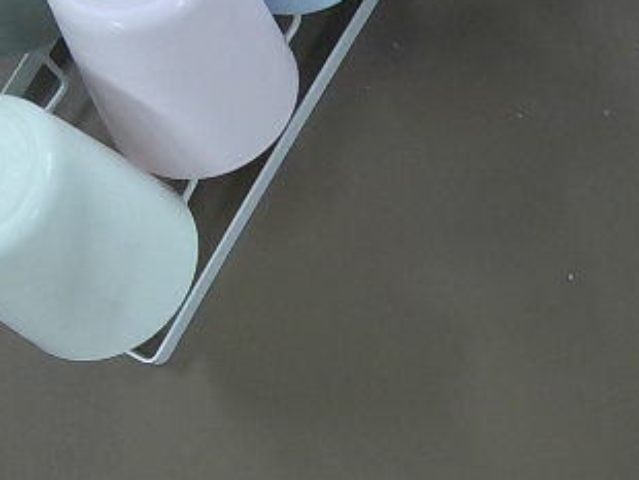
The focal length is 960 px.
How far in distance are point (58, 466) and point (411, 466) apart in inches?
6.24

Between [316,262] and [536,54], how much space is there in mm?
140

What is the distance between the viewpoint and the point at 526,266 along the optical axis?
42.1 cm

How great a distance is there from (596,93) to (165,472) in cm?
25.9

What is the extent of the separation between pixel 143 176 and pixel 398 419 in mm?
158

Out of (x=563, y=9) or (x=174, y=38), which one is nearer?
(x=174, y=38)

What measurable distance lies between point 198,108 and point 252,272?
0.416 feet

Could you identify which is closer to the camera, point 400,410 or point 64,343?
point 64,343

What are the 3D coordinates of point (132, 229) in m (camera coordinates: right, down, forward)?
(-0.061, -0.003, 0.326)

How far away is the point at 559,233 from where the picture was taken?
42.1 centimetres

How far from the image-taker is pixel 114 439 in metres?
0.44

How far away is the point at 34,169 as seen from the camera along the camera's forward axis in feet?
0.96

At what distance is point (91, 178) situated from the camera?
308mm

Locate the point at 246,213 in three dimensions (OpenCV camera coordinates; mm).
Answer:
(-33, -12, 444)

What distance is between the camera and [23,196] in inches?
11.51

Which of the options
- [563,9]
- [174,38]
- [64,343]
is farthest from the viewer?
[563,9]

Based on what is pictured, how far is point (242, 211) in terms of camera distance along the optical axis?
0.44 meters

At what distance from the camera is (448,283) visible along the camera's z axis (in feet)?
1.40

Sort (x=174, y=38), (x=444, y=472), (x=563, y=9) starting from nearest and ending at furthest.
1. (x=174, y=38)
2. (x=444, y=472)
3. (x=563, y=9)

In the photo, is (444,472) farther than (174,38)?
Yes

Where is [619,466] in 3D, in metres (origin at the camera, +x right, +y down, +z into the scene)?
(0.128, 0.097, 0.398)

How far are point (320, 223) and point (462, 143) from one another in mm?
75

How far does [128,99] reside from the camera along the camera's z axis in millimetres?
328
